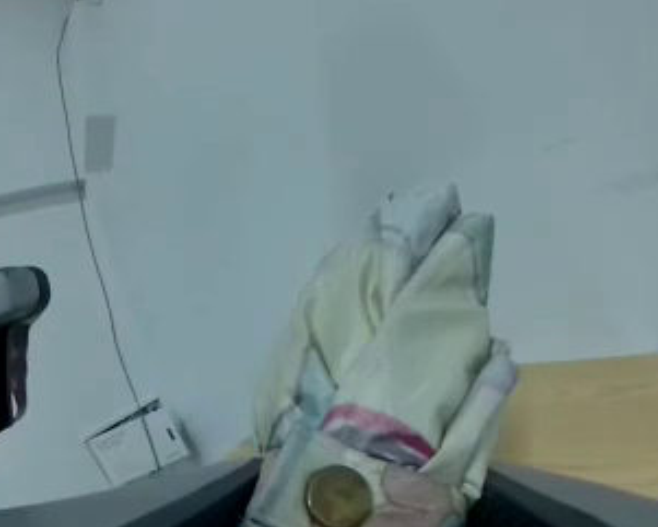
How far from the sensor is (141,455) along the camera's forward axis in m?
0.964

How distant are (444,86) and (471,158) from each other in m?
0.108

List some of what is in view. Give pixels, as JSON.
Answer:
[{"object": "umbrella", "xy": [392, 372]}]

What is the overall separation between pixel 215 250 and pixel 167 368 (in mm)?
708

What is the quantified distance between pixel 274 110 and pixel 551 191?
1.607 feet

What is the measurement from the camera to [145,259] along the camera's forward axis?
1.068 meters

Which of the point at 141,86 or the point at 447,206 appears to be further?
the point at 141,86

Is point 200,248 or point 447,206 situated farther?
point 200,248

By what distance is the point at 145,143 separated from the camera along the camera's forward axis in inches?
35.38

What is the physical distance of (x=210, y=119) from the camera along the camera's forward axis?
70.7cm

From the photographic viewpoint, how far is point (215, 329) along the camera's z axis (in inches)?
35.76

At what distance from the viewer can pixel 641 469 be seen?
0.602 feet

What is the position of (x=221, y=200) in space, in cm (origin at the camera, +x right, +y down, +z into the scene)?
(-24.6, -14.7, 74.7)

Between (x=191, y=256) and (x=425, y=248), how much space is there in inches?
34.52

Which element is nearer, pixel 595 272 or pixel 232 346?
pixel 595 272

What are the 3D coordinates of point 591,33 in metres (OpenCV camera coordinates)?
(0.305, -0.290, 0.289)

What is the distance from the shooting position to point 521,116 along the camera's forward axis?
1.206 ft

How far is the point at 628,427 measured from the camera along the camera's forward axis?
0.232 meters
